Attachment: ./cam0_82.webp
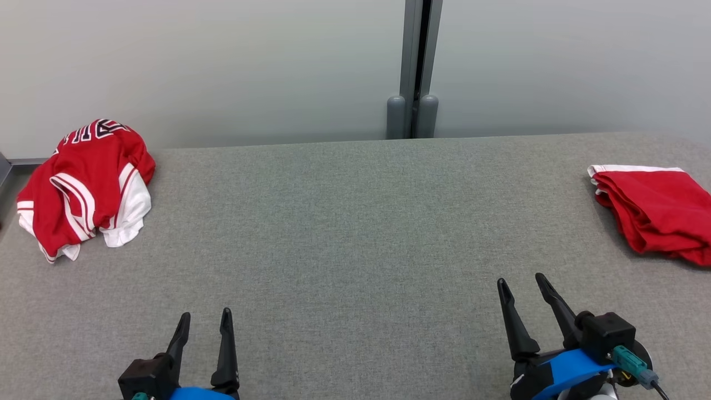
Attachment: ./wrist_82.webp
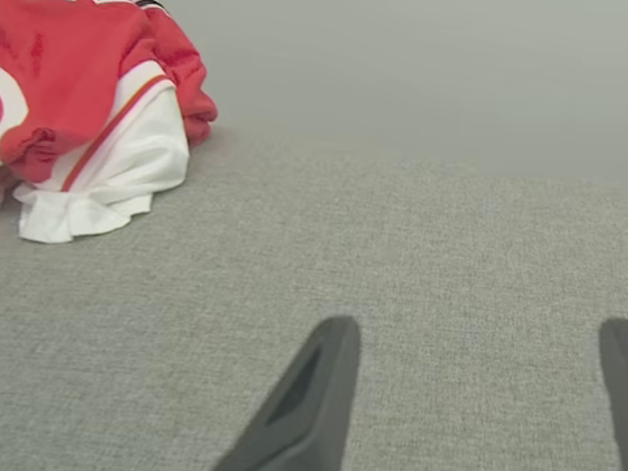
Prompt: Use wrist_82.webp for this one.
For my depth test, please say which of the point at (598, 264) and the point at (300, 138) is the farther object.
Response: The point at (300, 138), by depth.

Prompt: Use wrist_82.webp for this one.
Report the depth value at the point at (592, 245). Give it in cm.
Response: That's 30.8cm.

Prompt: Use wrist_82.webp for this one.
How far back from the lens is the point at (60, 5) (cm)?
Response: Somewhere near 41.9cm.

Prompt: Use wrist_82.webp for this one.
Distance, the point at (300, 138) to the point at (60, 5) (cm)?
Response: Around 14.8cm, point to point.

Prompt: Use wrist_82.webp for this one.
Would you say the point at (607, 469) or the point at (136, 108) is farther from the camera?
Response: The point at (136, 108) is the farther one.

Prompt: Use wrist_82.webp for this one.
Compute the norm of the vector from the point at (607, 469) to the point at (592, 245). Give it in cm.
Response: Approximately 14.7cm.

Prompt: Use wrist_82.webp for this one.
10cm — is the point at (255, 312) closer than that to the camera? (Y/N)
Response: N

